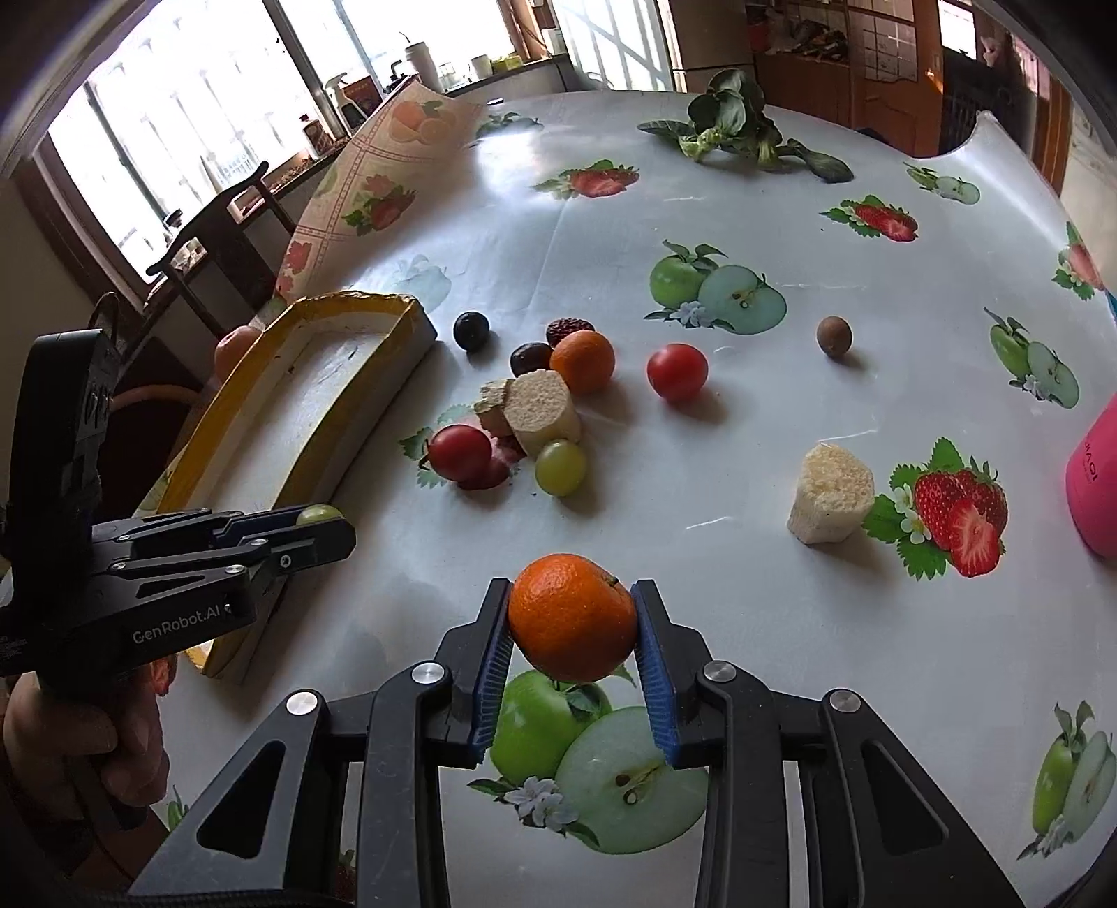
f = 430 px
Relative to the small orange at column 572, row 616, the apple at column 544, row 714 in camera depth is farther.
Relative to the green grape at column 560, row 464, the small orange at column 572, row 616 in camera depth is closer.
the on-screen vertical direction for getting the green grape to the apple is down
